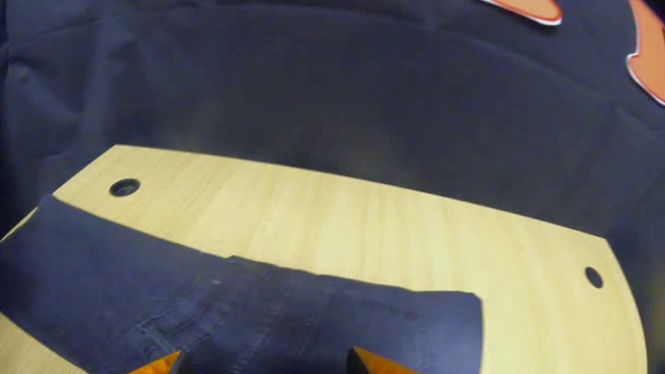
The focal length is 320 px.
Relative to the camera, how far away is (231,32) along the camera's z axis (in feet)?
1.433

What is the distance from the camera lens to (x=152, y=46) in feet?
1.520

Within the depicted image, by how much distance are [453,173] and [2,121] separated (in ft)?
3.498

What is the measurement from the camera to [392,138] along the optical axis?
0.517 m

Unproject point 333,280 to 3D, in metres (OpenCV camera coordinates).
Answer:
(0.004, 0.115, 0.336)

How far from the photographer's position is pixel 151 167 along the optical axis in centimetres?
54.4

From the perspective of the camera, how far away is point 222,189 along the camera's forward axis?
510mm

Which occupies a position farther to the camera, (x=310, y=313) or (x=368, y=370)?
(x=310, y=313)

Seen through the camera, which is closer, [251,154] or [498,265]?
[498,265]

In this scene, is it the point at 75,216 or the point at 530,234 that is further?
the point at 530,234

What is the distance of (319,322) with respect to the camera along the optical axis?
0.910ft

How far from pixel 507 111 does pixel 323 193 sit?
0.350 meters

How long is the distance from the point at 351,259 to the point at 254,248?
0.426 ft

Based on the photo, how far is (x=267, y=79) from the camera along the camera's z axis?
482 millimetres

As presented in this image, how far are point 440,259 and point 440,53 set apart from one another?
33.4 cm

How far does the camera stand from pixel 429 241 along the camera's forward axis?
18.22 inches

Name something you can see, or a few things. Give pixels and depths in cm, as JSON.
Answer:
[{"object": "wooden table", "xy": [338, 210], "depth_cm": 49.8}]

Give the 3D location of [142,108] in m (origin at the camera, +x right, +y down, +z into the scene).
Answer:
(-0.377, -0.198, 0.551)
